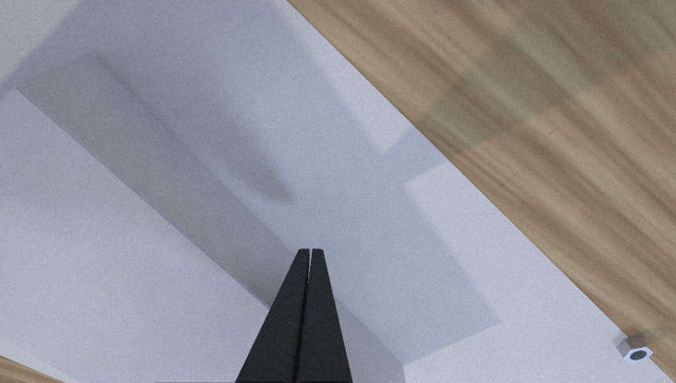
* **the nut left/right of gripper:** Right.
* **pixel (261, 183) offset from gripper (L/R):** 21 millimetres left.
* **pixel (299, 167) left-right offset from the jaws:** 4 millimetres left.
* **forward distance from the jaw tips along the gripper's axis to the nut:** 6 millimetres.
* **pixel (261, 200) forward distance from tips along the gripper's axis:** 16 millimetres.
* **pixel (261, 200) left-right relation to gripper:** Left.
